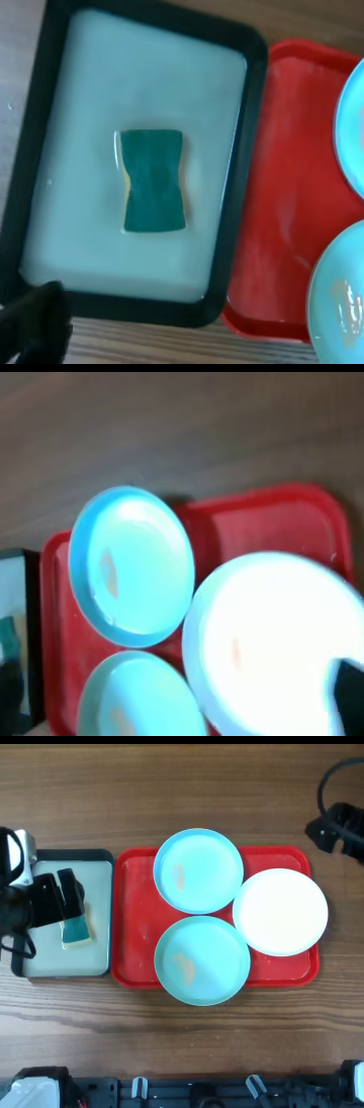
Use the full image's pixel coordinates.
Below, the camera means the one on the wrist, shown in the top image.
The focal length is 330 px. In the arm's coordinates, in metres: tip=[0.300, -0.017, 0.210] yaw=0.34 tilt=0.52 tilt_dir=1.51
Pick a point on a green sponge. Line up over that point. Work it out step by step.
Green sponge: at (152, 181)
Going straight down, the gripper lands at: (169, 225)
Gap right in the image ~ -0.015 m
Gap up in the image ~ 0.037 m
Image right, in the arm's axes = (cos(yaw), sin(yaw)) = (cos(0.34), sin(0.34)) = (0.943, 0.333)
Image up, in the arm's axes = (-sin(yaw), cos(yaw)) = (-0.333, 0.943)
Move = gap right * image right + gap up * image up = -0.015 * (0.943, 0.333) + 0.037 * (-0.333, 0.943) = (-0.026, 0.030) m
Target = tip + move = (0.300, -0.017) + (-0.026, 0.030) = (0.274, 0.013) m
Length of the move = sqrt((-0.026)**2 + 0.030**2) = 0.040 m
Lined up already (within 0.02 m)? 0.040 >= 0.02, so no
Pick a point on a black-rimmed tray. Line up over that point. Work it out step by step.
Black-rimmed tray: at (97, 91)
Going straight down, the gripper lands at: (169, 225)
Gap right in the image ~ -0.064 m
Gap up in the image ~ 0.119 m
Image right, in the arm's axes = (cos(yaw), sin(yaw)) = (cos(0.34), sin(0.34)) = (0.943, 0.333)
Image up, in the arm's axes = (-sin(yaw), cos(yaw)) = (-0.333, 0.943)
Move = gap right * image right + gap up * image up = -0.064 * (0.943, 0.333) + 0.119 * (-0.333, 0.943) = (-0.100, 0.091) m
Target = tip + move = (0.300, -0.017) + (-0.100, 0.091) = (0.200, 0.074) m
Length of the move = sqrt((-0.100)**2 + 0.091**2) = 0.135 m
Lined up already (within 0.02 m)? 0.135 >= 0.02, so no
